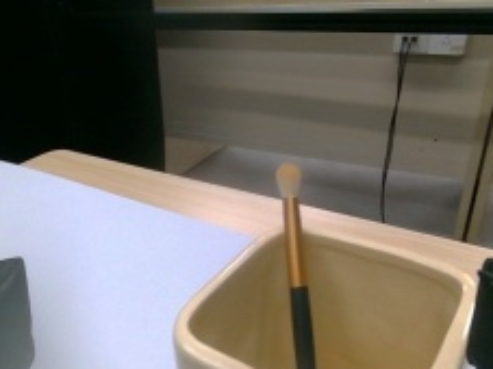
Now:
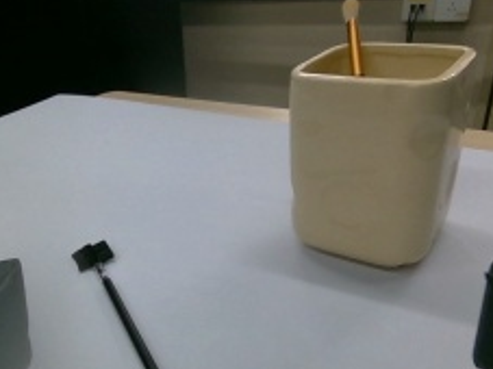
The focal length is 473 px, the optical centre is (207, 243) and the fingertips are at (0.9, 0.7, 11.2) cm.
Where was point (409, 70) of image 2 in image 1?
[375, 286]
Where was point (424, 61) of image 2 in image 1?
[397, 276]
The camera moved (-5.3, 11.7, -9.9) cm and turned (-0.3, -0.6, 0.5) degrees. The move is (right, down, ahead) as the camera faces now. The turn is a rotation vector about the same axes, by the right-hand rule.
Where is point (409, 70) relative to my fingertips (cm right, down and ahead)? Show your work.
In image 1: (375, 286)
Lens distortion: small
Without the rotation = (375, 286) rotated by (0.3, 0.6, -0.5) degrees = (381, 282)
Shift in y = 282 - 70 = 212 px
Pixels from centre = 282 - 243 = 39 px
Depth = (focal length · move down - pixels from centre · move ahead) / shift = (473 · 11.7 - 39 · (-9.9)) / 212 = (5534.1 - (-386.1)) / 212 = 5920.2 / 212 = 27.9 cm
Right of the camera = (x - centre x) · depth / focal length = (409 - 207) · 27.9 / 473 = 11.9 cm
Down from the camera = (y - centre y) · depth / focal length = (70 - 243) · 27.9 / 473 = -10.2 cm
From the fingertips = (right, down, depth) - fingertips = (11.9, -10.2, 27.9) - (0.9, 0.7, 11.2) = (11.0, -10.9, 16.7) cm
Between the fingers? no
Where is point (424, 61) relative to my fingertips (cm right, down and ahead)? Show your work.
In image 1: (397, 276)
Lens distortion: small
Without the rotation = (397, 276) rotated by (0.3, 0.6, -0.5) degrees = (403, 272)
Shift in y = 272 - 61 = 211 px
Pixels from centre = 272 - 243 = 29 px
Depth = (focal length · move down - pixels from centre · move ahead) / shift = (473 · 11.7 - 29 · (-9.9)) / 211 = (5534.1 - (-287.1)) / 211 = 5821.2 / 211 = 27.6 cm
Right of the camera ≈ 12.8 cm
Down from the camera ≈ -10.7 cm
From the fingertips = (right, down, depth) - fingertips = (12.8, -10.7, 27.6) - (0.9, 0.7, 11.2) = (11.9, -11.4, 16.4) cm
Between the fingers? no
